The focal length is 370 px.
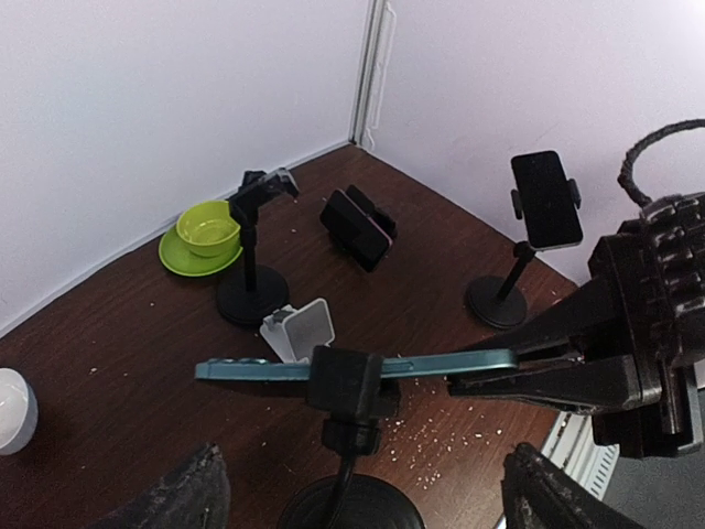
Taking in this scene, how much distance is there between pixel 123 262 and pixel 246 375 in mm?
548

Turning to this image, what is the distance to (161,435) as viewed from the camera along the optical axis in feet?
1.272

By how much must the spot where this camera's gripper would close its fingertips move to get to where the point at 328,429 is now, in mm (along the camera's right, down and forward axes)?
(-16, 14, 59)

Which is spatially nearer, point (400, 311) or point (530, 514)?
point (530, 514)

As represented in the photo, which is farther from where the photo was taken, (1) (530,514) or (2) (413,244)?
(2) (413,244)

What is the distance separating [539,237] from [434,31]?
0.547 m

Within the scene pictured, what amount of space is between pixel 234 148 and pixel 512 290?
1.931 ft

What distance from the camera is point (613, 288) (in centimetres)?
12.7

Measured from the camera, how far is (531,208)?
1.397ft

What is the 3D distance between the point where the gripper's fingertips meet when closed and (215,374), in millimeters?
90

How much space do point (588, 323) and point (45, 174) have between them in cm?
64.2

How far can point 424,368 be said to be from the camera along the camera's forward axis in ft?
0.448

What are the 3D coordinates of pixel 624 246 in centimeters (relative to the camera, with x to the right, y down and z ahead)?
(10.9, -1.2, 12.8)

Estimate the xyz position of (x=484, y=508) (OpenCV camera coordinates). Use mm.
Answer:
(152, 291, 385)

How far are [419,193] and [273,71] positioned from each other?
40.2cm

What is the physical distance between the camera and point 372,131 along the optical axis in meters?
0.933

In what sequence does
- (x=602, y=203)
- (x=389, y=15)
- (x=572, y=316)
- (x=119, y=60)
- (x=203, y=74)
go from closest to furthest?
(x=572, y=316)
(x=119, y=60)
(x=203, y=74)
(x=602, y=203)
(x=389, y=15)

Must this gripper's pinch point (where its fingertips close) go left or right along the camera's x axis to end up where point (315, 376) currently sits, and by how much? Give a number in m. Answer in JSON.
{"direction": "left", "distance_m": 0.019}

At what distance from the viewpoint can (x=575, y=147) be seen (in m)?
0.609

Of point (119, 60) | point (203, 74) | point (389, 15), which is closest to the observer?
point (119, 60)

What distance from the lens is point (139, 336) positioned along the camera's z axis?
472 millimetres

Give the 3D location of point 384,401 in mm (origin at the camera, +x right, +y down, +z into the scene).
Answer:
(9, 52, 148)

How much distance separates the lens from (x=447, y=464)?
16.60 inches

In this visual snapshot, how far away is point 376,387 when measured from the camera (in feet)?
0.436

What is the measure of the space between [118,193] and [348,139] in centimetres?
59.9

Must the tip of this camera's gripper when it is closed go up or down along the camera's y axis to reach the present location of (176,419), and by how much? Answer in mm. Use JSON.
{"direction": "down", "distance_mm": 130}

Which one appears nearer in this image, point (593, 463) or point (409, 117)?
point (593, 463)
